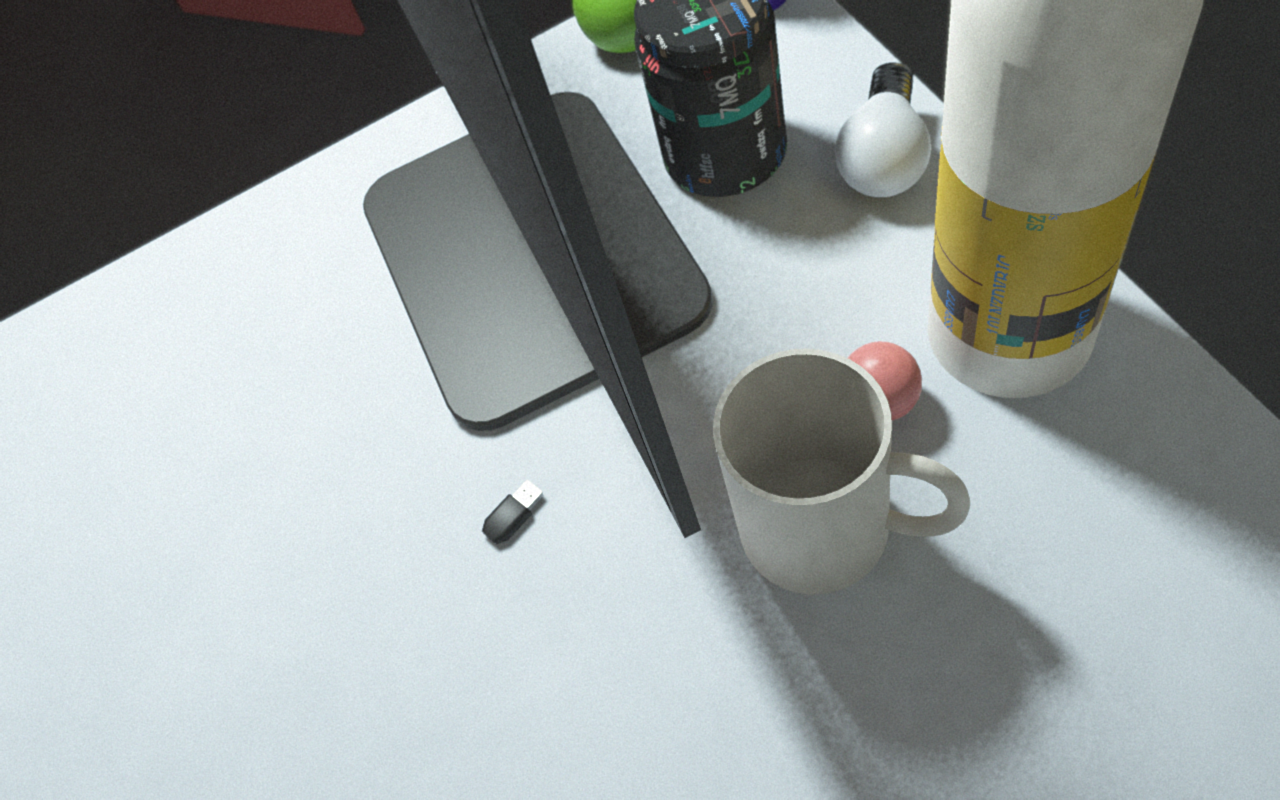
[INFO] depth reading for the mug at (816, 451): 22.8 in
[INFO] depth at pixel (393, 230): 28.1 in
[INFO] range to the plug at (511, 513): 23.6 in
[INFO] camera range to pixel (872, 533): 20.4 in
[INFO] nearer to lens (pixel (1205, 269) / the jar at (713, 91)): the jar at (713, 91)
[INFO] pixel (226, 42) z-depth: 71.4 in
